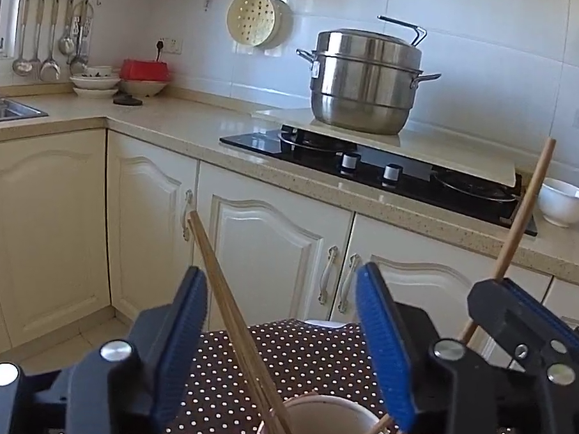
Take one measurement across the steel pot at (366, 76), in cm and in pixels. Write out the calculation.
Real size ~ 29.2 cm
Edges: (311, 95), (420, 67)
Size in the image = sqrt((420 - 311)**2 + (95 - 67)**2) = 113 px
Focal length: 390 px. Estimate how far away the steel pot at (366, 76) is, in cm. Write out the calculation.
Distance from the camera = focal length * real size / size in the image = 390 * 29.2 / 113 = 100.8 cm
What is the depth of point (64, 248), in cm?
111.6
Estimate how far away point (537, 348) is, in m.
0.105
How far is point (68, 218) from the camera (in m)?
1.104
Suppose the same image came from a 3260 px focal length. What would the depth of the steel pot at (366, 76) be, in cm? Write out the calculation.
Distance from the camera = focal length * real size / size in the image = 3260 * 29.2 / 113 = 842.4 cm
